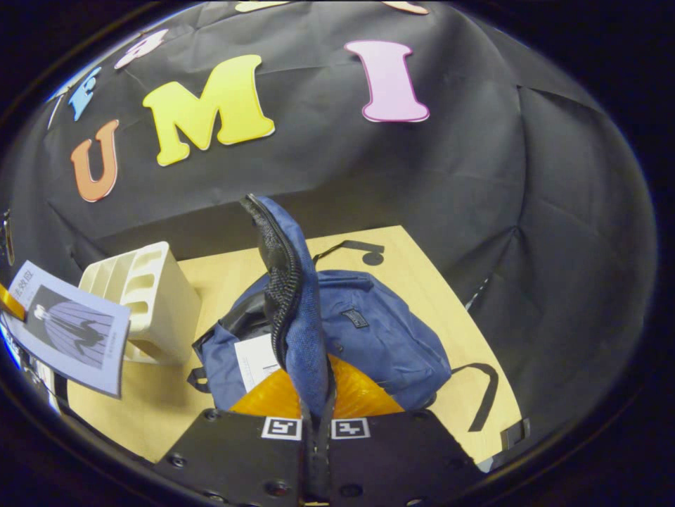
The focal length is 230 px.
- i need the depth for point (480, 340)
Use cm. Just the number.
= 37.3
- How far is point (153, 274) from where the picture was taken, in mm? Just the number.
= 346
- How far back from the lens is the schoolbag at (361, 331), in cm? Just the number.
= 37.4
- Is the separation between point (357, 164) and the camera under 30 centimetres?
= no
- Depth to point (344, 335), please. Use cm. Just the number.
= 36.9
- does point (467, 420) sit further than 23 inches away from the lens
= no
